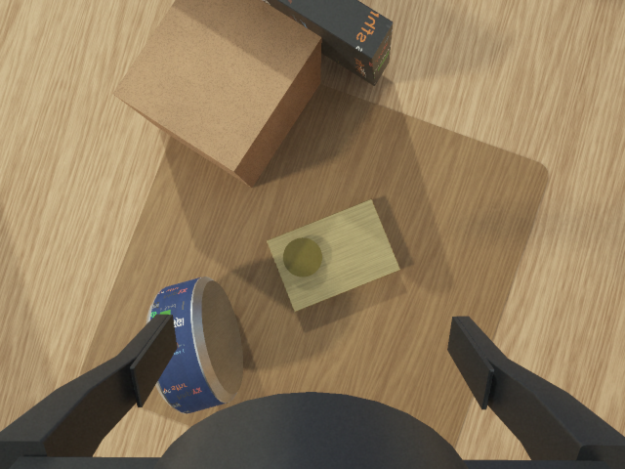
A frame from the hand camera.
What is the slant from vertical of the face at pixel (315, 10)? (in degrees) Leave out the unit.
71

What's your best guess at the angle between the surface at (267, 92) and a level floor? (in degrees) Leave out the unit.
0

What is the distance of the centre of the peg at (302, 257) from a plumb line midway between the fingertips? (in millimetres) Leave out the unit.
27

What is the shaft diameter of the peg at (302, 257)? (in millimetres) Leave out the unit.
30

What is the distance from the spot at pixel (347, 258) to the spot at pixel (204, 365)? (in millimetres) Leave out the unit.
128

